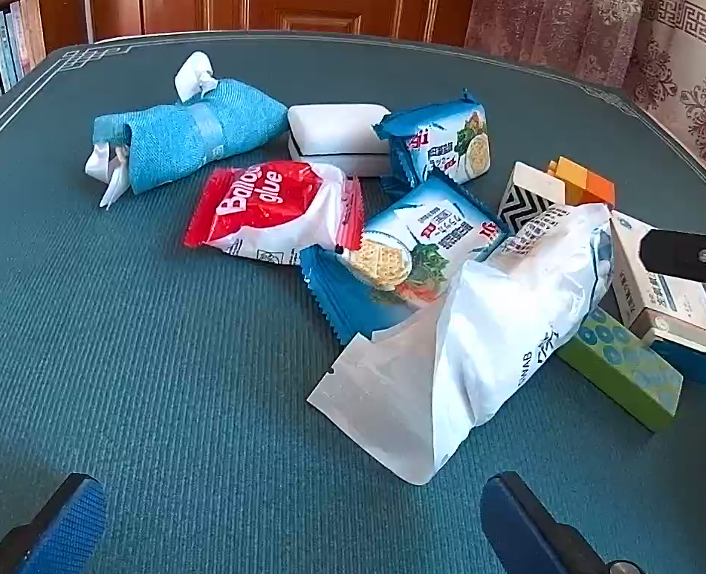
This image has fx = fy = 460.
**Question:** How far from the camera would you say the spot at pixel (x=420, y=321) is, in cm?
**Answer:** around 12.5 centimetres

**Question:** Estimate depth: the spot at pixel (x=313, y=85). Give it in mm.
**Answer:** around 345 millimetres

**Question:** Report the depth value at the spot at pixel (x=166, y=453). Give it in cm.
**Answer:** around 12.2 centimetres

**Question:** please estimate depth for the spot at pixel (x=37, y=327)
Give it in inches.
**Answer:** around 5.8 inches

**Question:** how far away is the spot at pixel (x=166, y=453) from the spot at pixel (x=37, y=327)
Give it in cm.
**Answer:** around 7.9 centimetres

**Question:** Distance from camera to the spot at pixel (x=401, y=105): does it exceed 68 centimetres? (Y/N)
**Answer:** N

